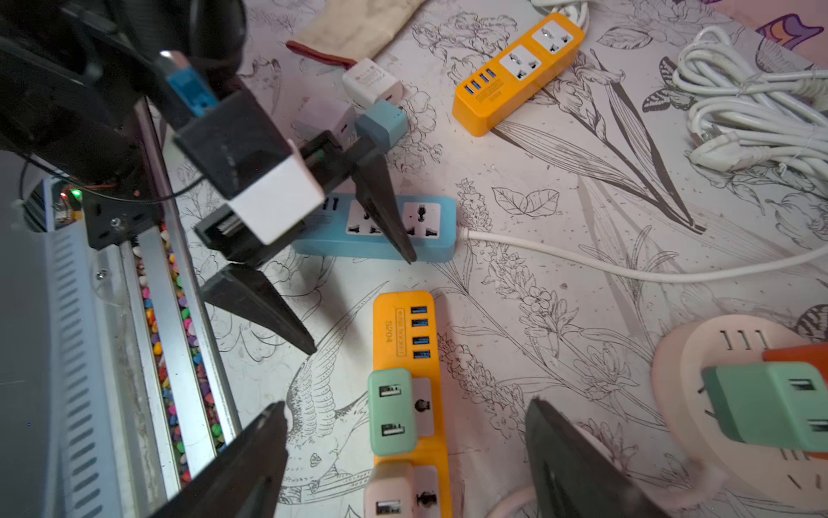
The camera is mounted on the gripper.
Q1. how far should the hand go to the side and up or down to be in front of the orange socket strip near 539,56
A: left: 14.2cm / up: 12.7cm
B: left: 14.2cm / down: 12.7cm
C: right: 14.2cm / down: 12.7cm
D: right: 14.2cm / up: 12.7cm
A1. D

Q2. In gripper-forward terms, how far away is the orange socket strip near 539,56 from the tips?
A: 66.5cm
B: 31.3cm
C: 141.5cm
D: 301.0cm
A2. B

Q3. lateral offset of the mint-green USB plug near 392,419 from the gripper fingers?
A3. Left: 0.9cm

